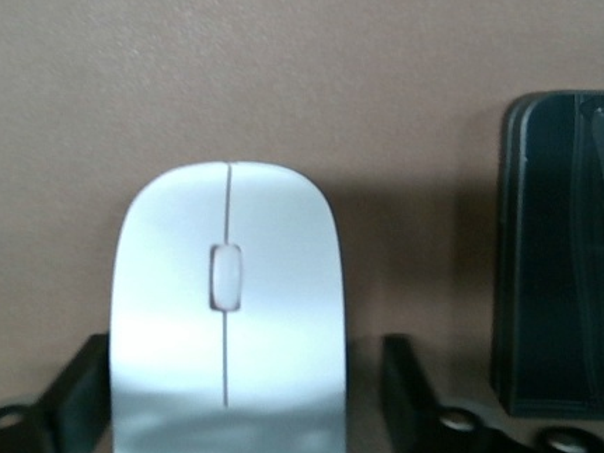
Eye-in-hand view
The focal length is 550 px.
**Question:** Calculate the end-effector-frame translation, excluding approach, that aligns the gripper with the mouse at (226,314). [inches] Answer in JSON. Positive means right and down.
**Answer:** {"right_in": 0, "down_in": -1}

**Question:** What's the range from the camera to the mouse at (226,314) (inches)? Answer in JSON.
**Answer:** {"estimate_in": 5}

